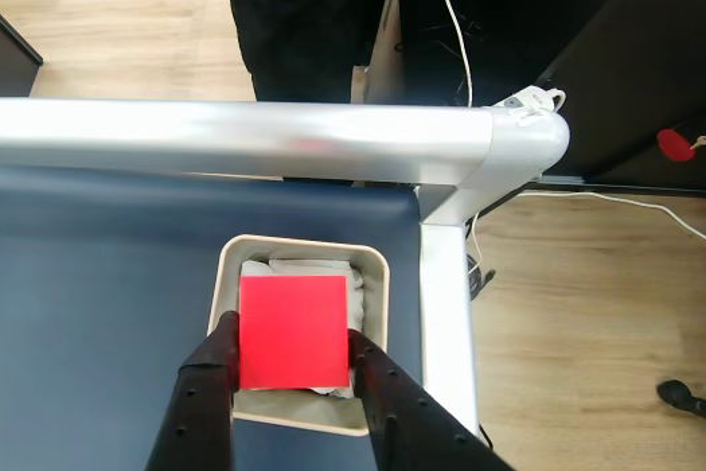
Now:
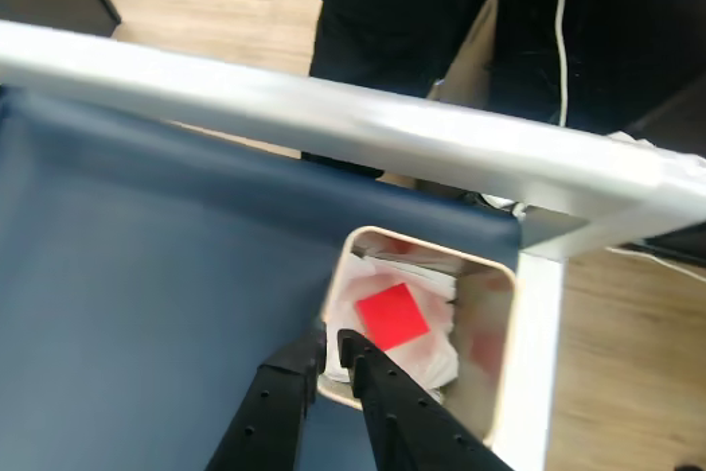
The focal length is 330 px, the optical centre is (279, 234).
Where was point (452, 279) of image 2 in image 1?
[347, 264]
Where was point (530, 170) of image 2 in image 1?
[378, 152]
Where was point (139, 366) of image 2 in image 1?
[72, 417]
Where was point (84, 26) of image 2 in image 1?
[1, 74]
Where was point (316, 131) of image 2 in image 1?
[179, 151]
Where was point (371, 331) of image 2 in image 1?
[286, 331]
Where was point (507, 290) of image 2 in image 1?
[382, 268]
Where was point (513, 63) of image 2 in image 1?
[421, 40]
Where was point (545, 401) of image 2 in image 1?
[467, 360]
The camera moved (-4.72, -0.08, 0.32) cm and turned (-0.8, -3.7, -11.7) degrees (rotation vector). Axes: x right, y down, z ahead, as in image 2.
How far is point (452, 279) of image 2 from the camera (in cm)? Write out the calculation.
In image 1: (347, 264)
Lens distortion: small
Without the rotation = (347, 264) rotated by (0.8, 3.7, 11.7) degrees = (362, 275)
Parallax in x = 362 − 452 = -90 px
Pixels from centre = 362 − 279 = 83 px
Depth = (focal length × move right − pixels from centre × move ahead) ÷ parallax = (330 × (-4.72) − 83 × 0.32) ÷ (-90) = (-1557.6 − 26.56) ÷ (-90) = -1584.16 ÷ (-90) = 17.6 cm
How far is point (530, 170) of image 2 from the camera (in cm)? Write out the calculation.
In image 1: (378, 152)
Lens distortion: small
Without the rotation = (378, 152) rotated by (0.8, 3.7, 11.7) degrees = (418, 170)
Parallax in x = 418 − 530 = -112 px
Pixels from centre = 418 − 279 = 139 px
Depth = (focal length × move right − pixels from centre × move ahead) ÷ parallax = (330 × (-4.72) − 139 × 0.32) ÷ (-112) = (-1557.6 − 44.48) ÷ (-112) = -1602.08 ÷ (-112) = 14.3 cm
